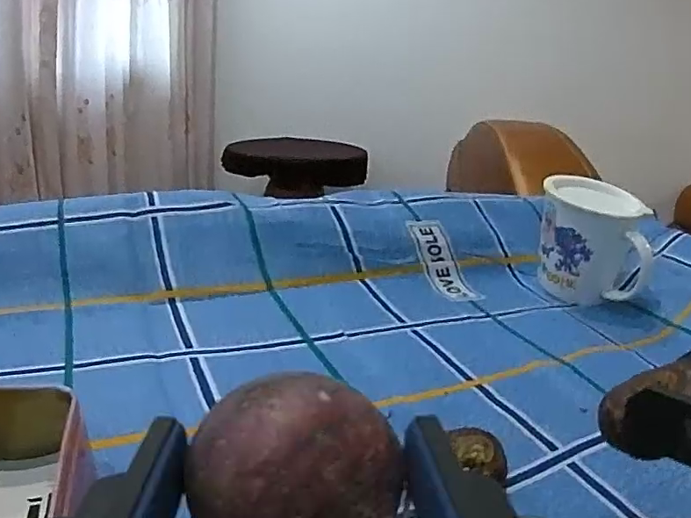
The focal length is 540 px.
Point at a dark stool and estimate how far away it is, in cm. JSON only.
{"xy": [295, 159], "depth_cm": 205.1}
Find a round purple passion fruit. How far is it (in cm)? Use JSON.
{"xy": [295, 472], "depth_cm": 9.7}
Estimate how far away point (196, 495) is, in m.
0.103
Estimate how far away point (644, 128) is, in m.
2.154
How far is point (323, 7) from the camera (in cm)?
227.9
